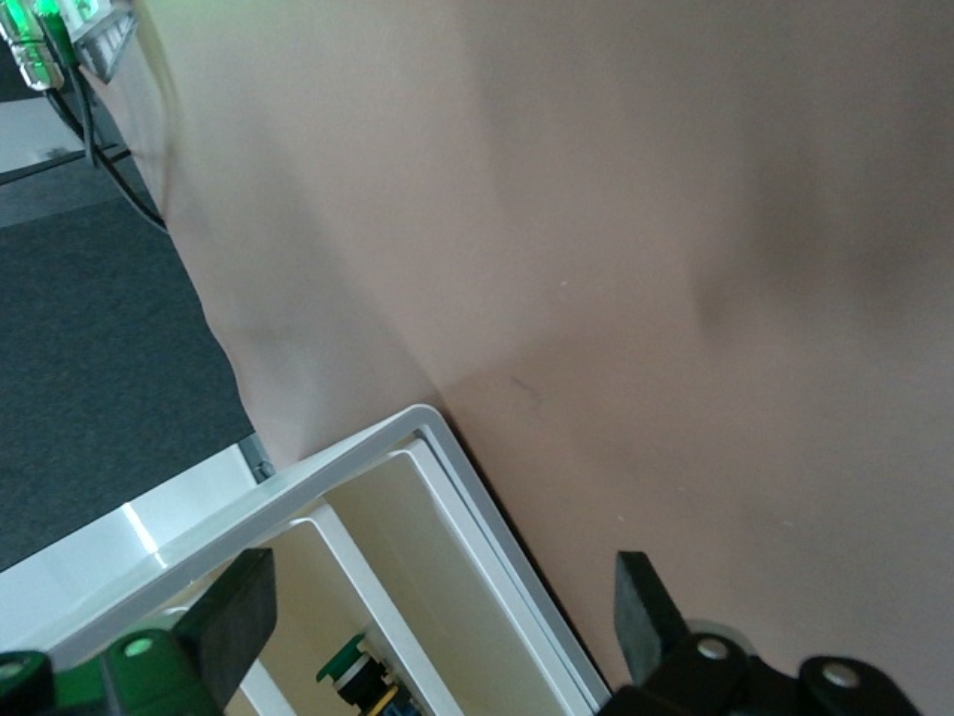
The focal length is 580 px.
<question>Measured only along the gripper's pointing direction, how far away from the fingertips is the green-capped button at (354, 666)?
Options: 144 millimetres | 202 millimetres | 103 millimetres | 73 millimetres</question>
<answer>202 millimetres</answer>
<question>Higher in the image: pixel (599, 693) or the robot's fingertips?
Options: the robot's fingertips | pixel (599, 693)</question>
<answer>the robot's fingertips</answer>
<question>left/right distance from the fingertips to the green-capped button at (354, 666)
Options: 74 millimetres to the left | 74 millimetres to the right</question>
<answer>74 millimetres to the left</answer>
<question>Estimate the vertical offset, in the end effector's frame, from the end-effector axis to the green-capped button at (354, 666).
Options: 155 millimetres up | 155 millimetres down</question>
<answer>155 millimetres down</answer>
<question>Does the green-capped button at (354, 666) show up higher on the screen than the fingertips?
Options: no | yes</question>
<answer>no</answer>
